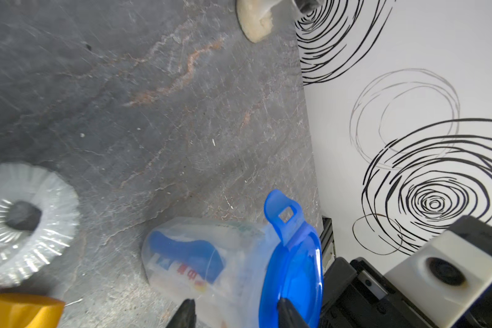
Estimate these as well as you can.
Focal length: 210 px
Operator: How far must the arm move sideways so the gripper is aligned with the blue lid located at <285, 268>, in millimetres?
Robot: 25 millimeters to the right
Operator: vertical offset, wrist-cam image, gripper line to the blue lid located at <285, 268>
Use millimetres.
Robot: 7 millimeters up
